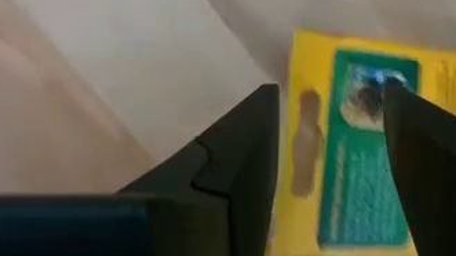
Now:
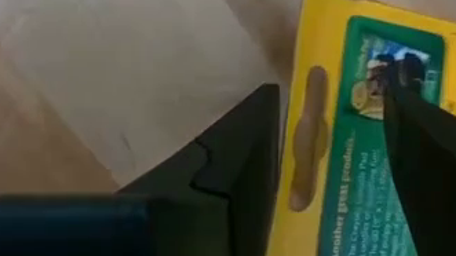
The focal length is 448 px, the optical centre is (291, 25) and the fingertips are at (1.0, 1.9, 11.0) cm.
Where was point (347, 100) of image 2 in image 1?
[338, 115]
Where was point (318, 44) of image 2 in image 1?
[309, 73]
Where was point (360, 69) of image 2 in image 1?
[347, 90]
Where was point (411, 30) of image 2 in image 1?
[389, 58]
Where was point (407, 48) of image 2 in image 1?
[387, 72]
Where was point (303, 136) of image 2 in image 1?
[300, 145]
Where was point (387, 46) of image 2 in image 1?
[370, 71]
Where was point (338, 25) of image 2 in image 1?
[325, 57]
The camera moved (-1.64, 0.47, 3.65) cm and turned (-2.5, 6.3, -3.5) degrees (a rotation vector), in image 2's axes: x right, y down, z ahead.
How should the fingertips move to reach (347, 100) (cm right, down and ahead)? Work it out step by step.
In image 1: (338, 115)
Lens distortion: small
With the camera's turn undone = (338, 115) rotated by (2.5, -6.3, 3.5) degrees = (284, 96)
Parallax in x = 284 - 347 = -63 px
Pixels from centre = 284 - 291 = -7 px
Depth = (focal length * move right - pixels from centre * move ahead) / parallax = (448 * (-1.64) - (-7) * 3.65) / (-63) = (-734.72 - (-25.55)) / (-63) = -709.17 / (-63) = 11.3 cm
Right of the camera = (x - centre x) * depth / focal length = (347 - 291) * 11.3 / 448 = 1.4 cm
Down from the camera = (y - centre y) * depth / focal length = (100 - 25) * 11.3 / 448 = 1.9 cm
From the fingertips = (right, down, depth) - fingertips = (1.4, 1.9, 11.3) - (1.0, 1.9, 11.0) = (0.4, 0.0, 0.3) cm
If I closed now, would that point be between the fingertips? yes
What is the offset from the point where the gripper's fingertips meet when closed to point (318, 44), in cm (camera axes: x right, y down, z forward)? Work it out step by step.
In image 1: (309, 73)
Lens distortion: small
With the camera's turn undone = (309, 73) rotated by (2.5, -6.3, 3.5) degrees = (257, 53)
Parallax in x = 257 - 318 = -61 px
Pixels from centre = 257 - 291 = -34 px
Depth = (focal length * move right - pixels from centre * move ahead) / parallax = (448 * (-1.64) - (-34) * 3.65) / (-61) = (-734.72 - (-124.1)) / (-61) = -610.62 / (-61) = 10.0 cm
Right of the camera = (x - centre x) * depth / focal length = (318 - 291) * 10.0 / 448 = 0.6 cm
Down from the camera = (y - centre y) * depth / focal length = (44 - 25) * 10.0 / 448 = 0.4 cm
From the fingertips = (right, down, depth) - fingertips = (0.6, 0.4, 10.0) - (1.0, 1.9, 11.0) = (-0.4, -1.5, -1.0) cm
If I closed now, would that point be between the fingertips? maybe
